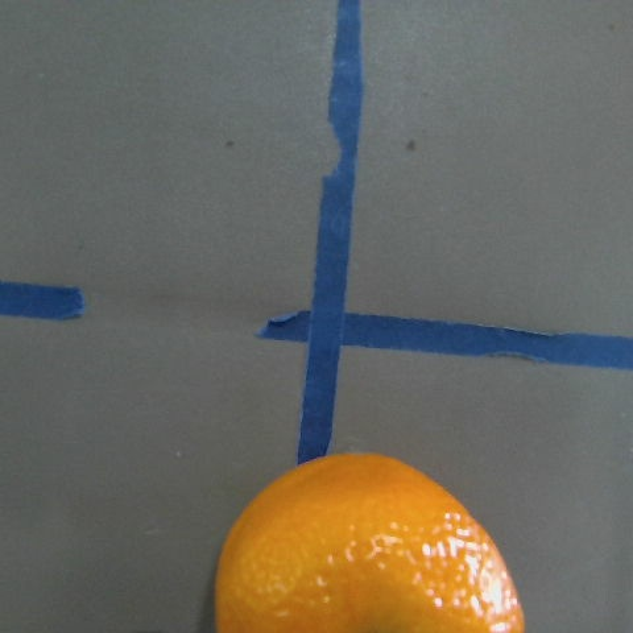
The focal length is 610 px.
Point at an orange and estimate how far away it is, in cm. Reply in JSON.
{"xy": [352, 543], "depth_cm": 13.1}
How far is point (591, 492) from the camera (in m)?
0.186
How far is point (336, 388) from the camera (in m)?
0.183
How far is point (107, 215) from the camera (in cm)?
18.0
